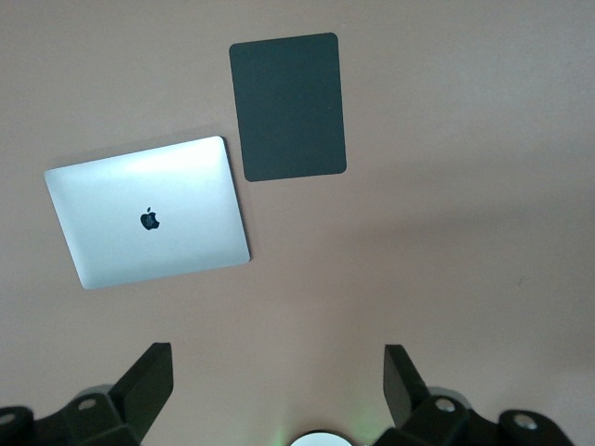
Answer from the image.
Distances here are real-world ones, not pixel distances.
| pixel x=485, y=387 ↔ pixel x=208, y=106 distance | 0.697 meters. |
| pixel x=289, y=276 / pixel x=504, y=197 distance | 0.377 meters. |
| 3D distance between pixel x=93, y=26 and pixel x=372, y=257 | 0.566 meters. |
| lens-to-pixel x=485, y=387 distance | 0.663 meters. |
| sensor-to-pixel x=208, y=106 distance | 0.561 meters. |
